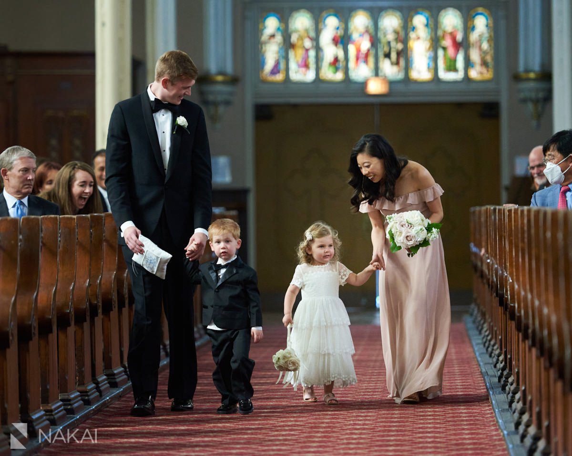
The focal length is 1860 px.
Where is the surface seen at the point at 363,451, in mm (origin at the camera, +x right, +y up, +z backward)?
(317, -914, -7623)

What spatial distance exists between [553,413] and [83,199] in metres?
5.69

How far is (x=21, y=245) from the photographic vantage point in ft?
25.9

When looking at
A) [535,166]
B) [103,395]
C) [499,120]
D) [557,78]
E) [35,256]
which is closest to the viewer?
[35,256]

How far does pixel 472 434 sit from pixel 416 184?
7.51ft

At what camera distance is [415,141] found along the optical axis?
2839 cm

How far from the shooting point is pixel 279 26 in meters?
27.6

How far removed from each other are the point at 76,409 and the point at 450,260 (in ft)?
64.5

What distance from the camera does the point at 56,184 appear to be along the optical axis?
11.9 metres

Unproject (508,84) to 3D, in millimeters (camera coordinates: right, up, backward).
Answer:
(3231, 2082, -27068)

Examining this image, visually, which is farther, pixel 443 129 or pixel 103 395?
pixel 443 129

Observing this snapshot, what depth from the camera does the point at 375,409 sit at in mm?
9638

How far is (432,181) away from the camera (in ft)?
33.9

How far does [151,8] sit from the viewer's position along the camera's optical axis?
862 inches

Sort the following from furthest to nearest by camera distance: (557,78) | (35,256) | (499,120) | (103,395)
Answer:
1. (499,120)
2. (557,78)
3. (103,395)
4. (35,256)

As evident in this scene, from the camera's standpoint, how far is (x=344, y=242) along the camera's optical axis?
2842 cm

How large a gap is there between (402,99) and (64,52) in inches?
239

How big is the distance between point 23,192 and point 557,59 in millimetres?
11282

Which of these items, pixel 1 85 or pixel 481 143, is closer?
pixel 1 85

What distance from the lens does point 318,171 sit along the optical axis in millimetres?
28706

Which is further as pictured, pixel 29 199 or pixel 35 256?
pixel 29 199

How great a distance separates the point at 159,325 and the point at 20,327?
1348mm

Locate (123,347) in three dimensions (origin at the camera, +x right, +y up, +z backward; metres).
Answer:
(-1.02, -0.75, -11.67)
